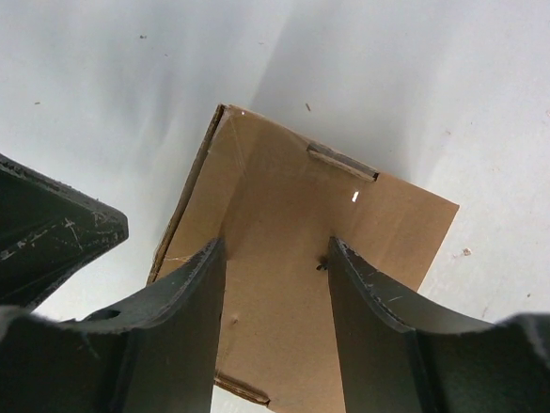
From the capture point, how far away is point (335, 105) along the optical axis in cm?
19.8

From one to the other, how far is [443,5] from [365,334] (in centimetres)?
18.5

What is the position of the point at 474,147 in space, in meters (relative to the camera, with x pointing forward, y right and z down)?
(0.197, 0.108, -0.032)

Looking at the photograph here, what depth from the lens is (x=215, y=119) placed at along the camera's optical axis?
145mm

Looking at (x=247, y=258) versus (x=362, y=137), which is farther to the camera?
(x=362, y=137)

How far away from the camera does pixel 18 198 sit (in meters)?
0.117

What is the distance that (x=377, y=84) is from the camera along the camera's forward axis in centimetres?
19.6

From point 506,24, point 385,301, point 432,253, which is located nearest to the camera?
point 385,301

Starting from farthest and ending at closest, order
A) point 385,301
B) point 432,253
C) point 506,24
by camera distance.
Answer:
point 506,24 > point 432,253 > point 385,301

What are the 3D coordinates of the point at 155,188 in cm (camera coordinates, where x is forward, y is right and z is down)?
(20.7, -6.7, -1.0)

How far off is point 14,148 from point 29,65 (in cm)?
4.7

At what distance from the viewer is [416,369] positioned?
0.054 meters

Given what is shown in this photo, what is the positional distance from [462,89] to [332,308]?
13.9 cm

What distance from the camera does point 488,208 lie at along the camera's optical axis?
0.199m

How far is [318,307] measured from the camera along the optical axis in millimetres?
147

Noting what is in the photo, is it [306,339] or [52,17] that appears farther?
[52,17]

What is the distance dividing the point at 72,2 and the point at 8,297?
6.42 inches

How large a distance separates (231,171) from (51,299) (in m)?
0.152

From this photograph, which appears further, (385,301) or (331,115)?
(331,115)

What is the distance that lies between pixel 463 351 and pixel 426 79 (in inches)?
7.16

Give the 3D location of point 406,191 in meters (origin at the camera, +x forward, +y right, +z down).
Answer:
(0.142, 0.051, -0.006)

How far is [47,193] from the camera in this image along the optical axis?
12.6cm

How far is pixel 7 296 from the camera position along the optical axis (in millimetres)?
123
